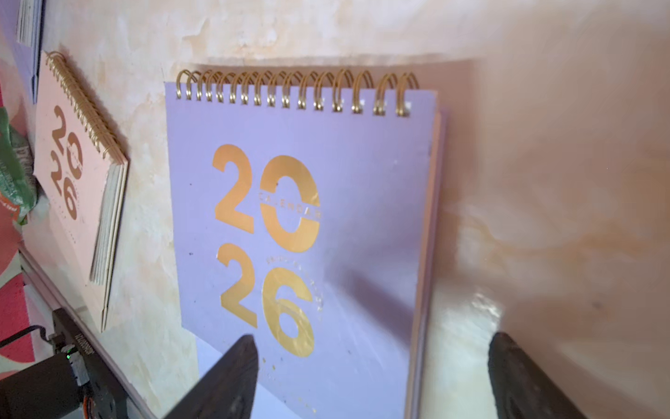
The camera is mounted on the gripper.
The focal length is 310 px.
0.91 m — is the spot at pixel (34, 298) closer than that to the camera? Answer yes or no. Yes
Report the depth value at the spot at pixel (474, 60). Approx. 0.082 m
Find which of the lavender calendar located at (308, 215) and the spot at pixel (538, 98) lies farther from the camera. The lavender calendar located at (308, 215)
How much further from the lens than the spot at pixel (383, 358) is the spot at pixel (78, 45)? Approx. 0.157 m
